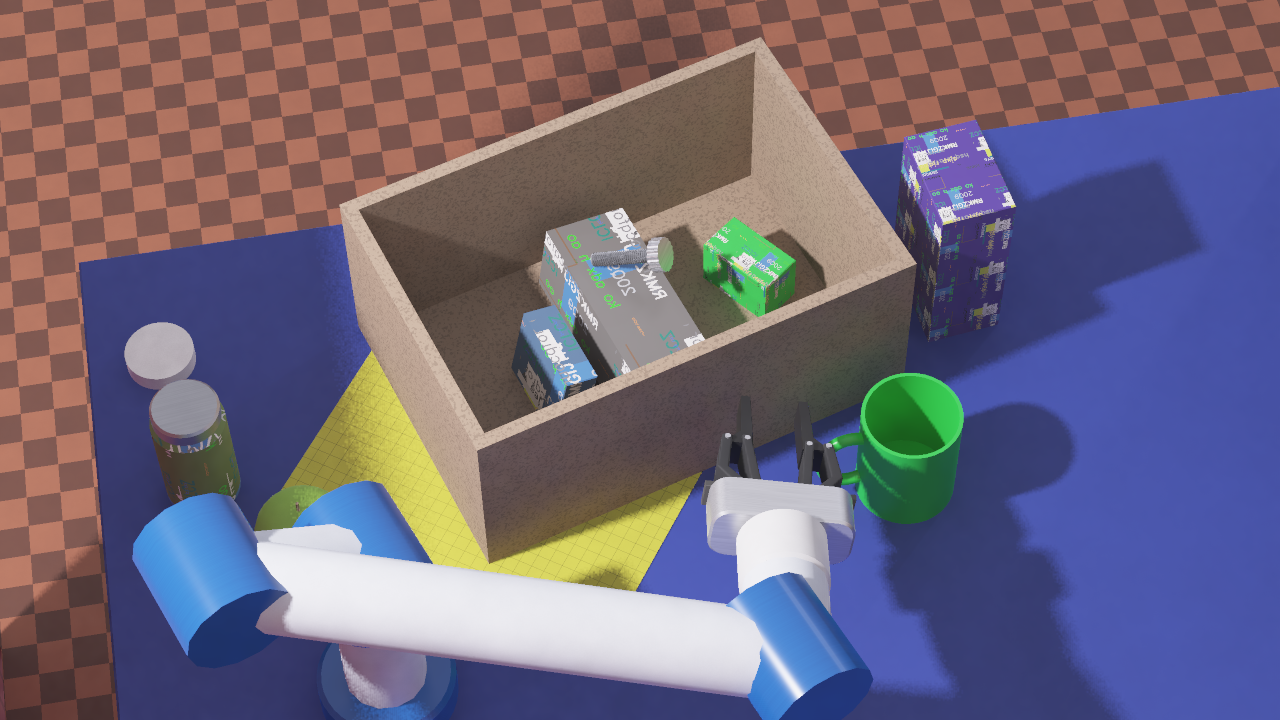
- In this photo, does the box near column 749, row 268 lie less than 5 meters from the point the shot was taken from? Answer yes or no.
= Yes
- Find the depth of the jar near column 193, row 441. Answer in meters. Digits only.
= 2.31
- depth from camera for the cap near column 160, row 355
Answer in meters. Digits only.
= 2.47
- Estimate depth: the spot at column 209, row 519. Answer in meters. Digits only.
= 2.03
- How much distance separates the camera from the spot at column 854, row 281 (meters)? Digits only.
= 2.32
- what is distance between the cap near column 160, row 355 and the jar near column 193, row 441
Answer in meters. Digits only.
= 0.18
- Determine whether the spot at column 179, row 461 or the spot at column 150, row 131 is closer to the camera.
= spot at column 179, row 461
